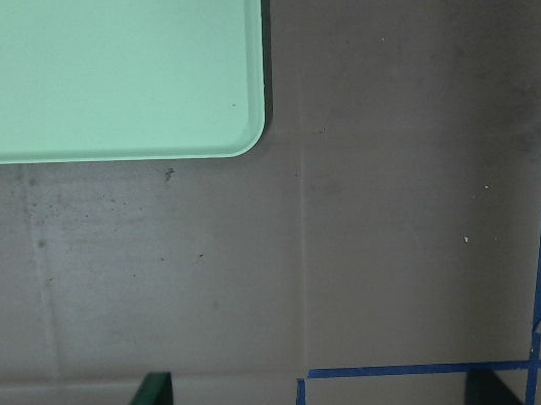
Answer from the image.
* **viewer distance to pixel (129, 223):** 45 centimeters.
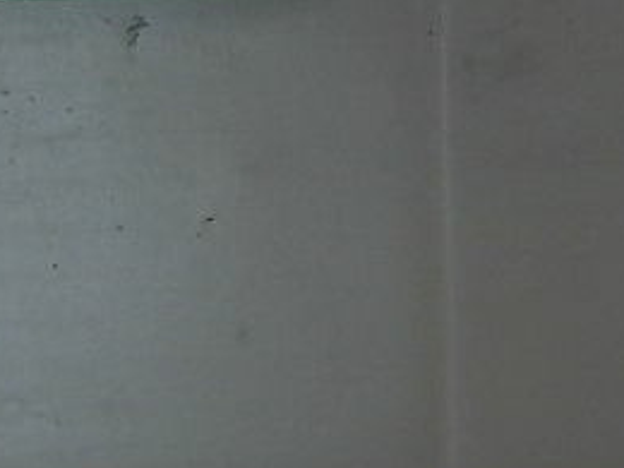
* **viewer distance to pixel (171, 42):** 44 centimeters.
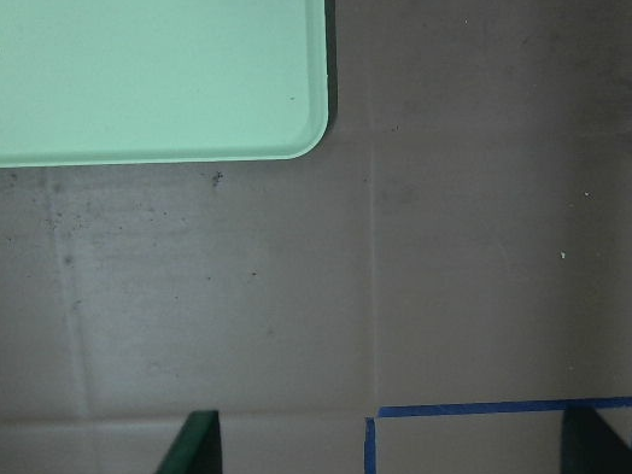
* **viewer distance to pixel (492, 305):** 46 centimeters.
